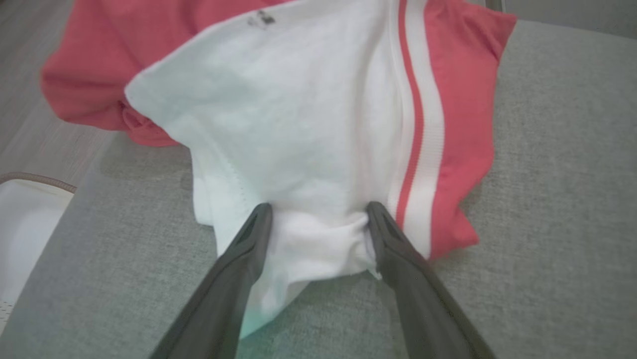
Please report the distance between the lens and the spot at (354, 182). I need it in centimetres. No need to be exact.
9 cm from the camera.
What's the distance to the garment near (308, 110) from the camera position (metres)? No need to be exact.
I'd estimate 0.09 m.
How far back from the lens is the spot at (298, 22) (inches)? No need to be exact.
Estimated at 4 in.
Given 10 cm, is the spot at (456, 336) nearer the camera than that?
Yes
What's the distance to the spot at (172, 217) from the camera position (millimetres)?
I'd say 123 mm.
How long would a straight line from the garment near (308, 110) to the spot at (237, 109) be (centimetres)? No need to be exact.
Approximately 3 cm.
